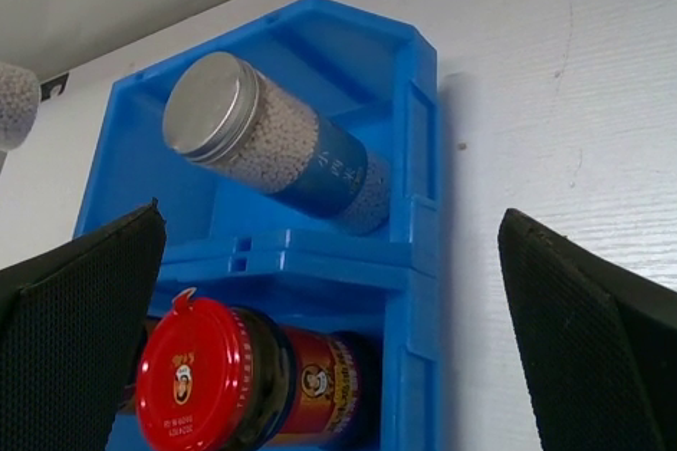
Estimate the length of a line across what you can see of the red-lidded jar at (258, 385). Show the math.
Actual size ~ 5.6 cm
Opposite edges: (258, 312), (258, 447)
Apparent size = 447 - 312 = 135 px
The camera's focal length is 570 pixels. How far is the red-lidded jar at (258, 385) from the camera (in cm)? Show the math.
Depth = focal length * actual size / apparent size = 570 * 5.6 / 135 = 23.6 cm
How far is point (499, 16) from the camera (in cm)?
38.7
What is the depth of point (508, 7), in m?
0.386
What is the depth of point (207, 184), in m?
0.481
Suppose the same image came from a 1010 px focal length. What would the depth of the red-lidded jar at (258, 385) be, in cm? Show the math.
Depth = focal length * actual size / apparent size = 1010 * 5.6 / 135 = 41.9 cm
